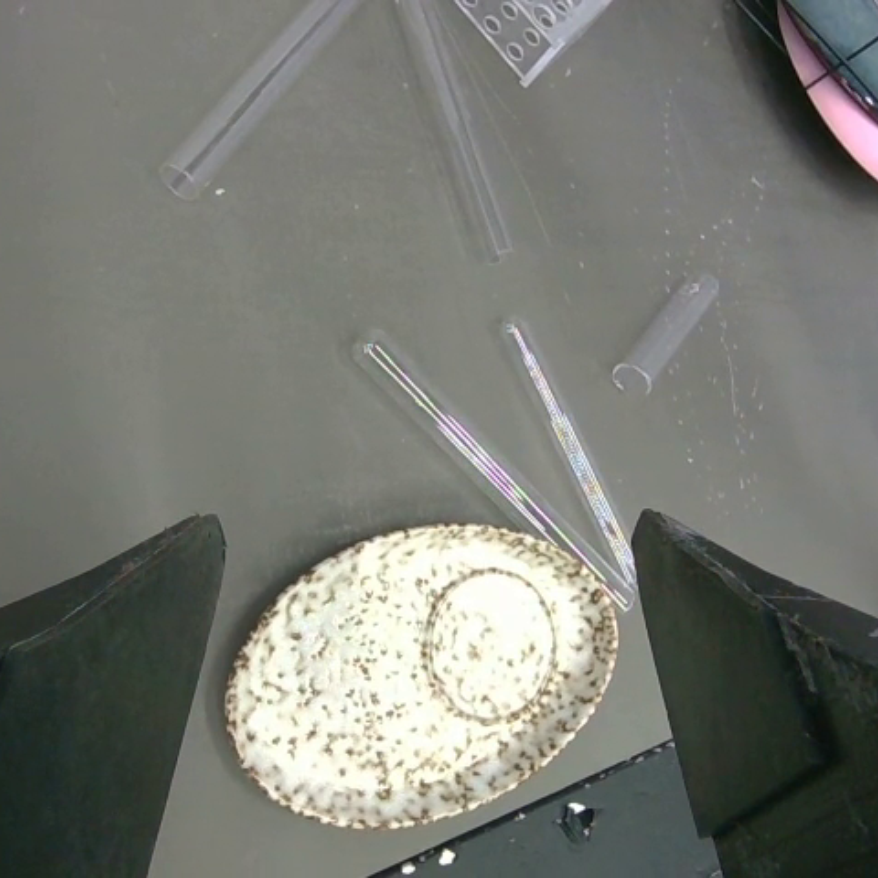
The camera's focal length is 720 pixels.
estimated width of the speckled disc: 11.5cm
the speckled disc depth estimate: 29.6cm
